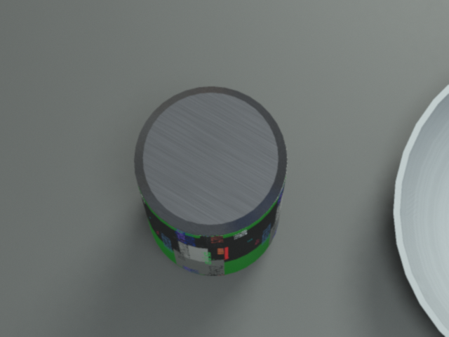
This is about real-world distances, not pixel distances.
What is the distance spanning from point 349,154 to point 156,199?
160 mm

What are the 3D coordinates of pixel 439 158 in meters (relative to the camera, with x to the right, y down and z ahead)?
(0.107, -0.005, 0.755)

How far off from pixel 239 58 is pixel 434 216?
13.0cm

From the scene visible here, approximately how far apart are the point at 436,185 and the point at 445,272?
0.04 meters

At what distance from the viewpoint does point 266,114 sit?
2.158 feet

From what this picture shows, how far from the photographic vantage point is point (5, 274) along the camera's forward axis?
30.10 inches

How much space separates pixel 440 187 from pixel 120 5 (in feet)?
0.63

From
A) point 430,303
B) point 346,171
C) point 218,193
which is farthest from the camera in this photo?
point 346,171

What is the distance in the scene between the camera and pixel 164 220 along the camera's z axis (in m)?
0.65

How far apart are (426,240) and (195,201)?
5.91 inches

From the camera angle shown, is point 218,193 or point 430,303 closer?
point 218,193

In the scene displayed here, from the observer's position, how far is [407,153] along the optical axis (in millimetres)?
733

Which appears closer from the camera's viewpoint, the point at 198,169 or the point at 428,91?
the point at 198,169

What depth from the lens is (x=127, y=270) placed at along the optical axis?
0.76 m

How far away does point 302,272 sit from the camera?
2.506 feet

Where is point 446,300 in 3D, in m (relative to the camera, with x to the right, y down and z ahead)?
(0.108, 0.064, 0.737)

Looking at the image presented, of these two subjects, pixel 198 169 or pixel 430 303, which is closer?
pixel 198 169

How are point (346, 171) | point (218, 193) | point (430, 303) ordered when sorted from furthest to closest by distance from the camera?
point (346, 171) > point (430, 303) > point (218, 193)

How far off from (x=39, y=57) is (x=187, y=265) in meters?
0.14

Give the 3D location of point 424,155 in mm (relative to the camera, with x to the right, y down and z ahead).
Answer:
(98, -6, 746)

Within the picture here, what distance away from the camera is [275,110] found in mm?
782

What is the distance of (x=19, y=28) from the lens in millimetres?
793

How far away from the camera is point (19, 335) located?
75.8 centimetres
